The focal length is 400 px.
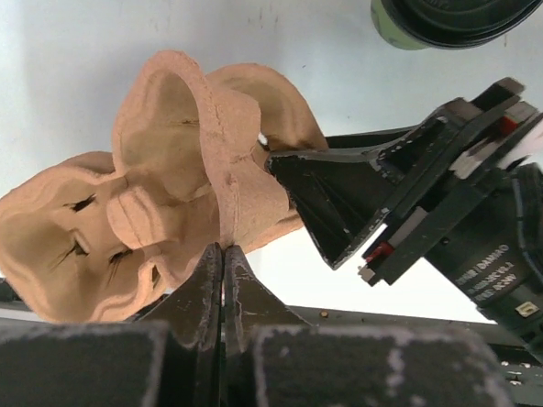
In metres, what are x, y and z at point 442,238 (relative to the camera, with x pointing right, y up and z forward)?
(0.074, -0.015, 0.181)

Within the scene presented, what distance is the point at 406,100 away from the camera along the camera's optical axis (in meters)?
0.334

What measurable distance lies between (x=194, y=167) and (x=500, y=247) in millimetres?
134

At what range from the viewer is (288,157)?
0.209 m

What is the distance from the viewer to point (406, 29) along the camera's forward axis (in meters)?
0.225

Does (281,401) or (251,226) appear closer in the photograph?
(281,401)

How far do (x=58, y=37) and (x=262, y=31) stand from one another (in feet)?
0.606

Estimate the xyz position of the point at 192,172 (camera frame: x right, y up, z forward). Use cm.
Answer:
(-3.7, 1.4, 18.0)

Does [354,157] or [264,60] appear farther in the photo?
[264,60]

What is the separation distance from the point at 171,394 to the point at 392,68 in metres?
0.336

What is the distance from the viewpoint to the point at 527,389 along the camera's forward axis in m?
0.380

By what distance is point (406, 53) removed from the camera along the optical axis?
1.072 ft

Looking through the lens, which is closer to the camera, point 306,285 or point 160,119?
point 160,119

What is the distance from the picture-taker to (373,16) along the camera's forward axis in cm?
30.5

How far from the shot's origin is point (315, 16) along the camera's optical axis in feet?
1.063

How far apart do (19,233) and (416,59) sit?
1.013 ft

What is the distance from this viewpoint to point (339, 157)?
19.5 centimetres
